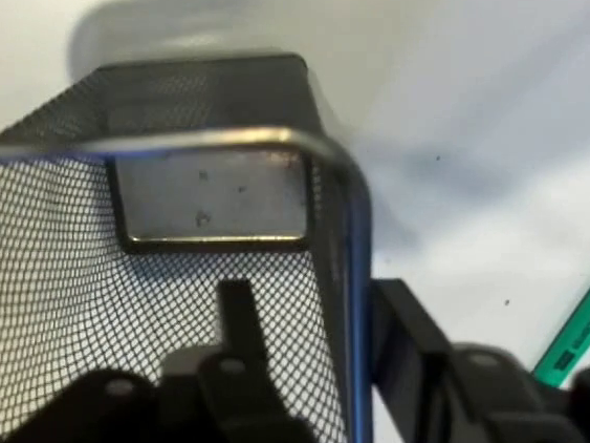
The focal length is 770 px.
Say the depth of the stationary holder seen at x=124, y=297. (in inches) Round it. 10 inches
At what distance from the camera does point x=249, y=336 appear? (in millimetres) 140 millimetres
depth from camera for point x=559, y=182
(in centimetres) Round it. 28 centimetres
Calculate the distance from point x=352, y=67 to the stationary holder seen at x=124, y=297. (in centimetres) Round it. 11 centimetres
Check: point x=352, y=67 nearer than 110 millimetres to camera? No
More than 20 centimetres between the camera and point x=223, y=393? No
